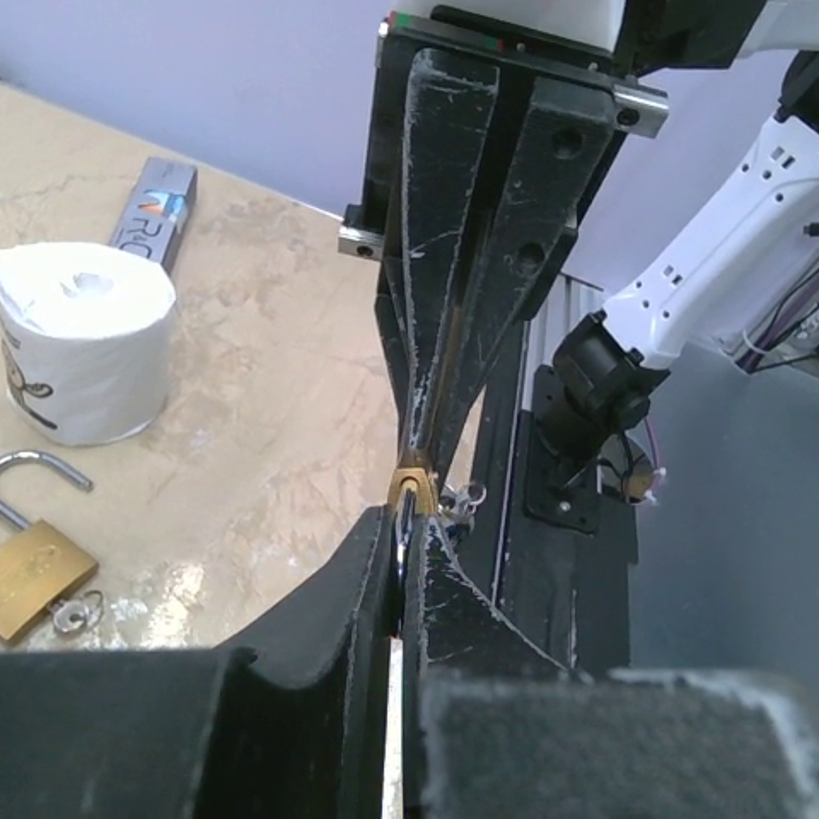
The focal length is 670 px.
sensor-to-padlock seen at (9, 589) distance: 16in
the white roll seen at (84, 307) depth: 17in
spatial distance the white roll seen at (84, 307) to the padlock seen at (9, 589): 7in
